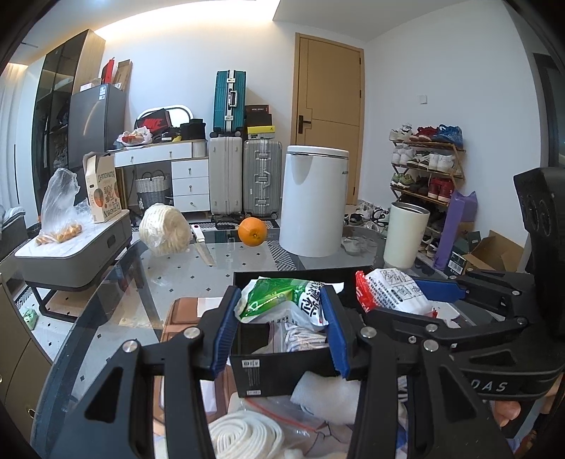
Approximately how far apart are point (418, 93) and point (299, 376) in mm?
2289

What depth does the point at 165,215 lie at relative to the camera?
0.400m

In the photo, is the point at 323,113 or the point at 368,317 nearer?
the point at 368,317

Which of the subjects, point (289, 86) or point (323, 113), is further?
point (323, 113)

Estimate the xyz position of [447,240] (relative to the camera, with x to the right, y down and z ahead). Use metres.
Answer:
(1.140, 0.039, 1.175)

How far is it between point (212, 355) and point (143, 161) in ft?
6.747

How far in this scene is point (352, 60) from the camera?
1972mm

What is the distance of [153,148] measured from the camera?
5.112 feet

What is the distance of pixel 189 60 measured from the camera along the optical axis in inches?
63.96

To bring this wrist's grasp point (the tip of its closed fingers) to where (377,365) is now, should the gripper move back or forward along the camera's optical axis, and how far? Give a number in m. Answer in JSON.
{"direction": "back", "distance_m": 0.072}

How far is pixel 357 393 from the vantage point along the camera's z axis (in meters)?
0.127

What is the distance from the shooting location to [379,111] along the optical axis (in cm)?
202.0

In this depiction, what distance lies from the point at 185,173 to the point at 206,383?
1885 mm

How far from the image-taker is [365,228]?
63.8 cm

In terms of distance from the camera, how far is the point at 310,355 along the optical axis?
144mm

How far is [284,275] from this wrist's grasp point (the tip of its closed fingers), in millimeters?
114

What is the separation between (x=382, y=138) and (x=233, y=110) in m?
1.615

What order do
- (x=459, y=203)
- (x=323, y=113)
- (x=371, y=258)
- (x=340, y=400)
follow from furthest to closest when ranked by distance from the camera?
1. (x=323, y=113)
2. (x=459, y=203)
3. (x=371, y=258)
4. (x=340, y=400)

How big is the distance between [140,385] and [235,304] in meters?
0.064

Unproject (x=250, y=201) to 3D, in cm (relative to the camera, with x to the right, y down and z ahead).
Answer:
(-28.2, -30.6, 195.4)

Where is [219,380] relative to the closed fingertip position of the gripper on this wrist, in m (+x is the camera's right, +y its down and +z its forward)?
(-0.062, 0.112, 0.046)

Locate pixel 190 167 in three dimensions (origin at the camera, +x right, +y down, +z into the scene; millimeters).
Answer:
(-805, -588, 1734)

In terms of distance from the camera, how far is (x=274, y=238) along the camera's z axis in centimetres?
53.3

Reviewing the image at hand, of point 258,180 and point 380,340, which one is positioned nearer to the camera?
point 380,340

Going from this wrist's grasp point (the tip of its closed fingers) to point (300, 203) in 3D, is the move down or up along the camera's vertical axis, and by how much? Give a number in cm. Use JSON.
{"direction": "up", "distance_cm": 9.7}

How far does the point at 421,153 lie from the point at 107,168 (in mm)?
2129

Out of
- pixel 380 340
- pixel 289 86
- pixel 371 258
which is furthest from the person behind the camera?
pixel 289 86
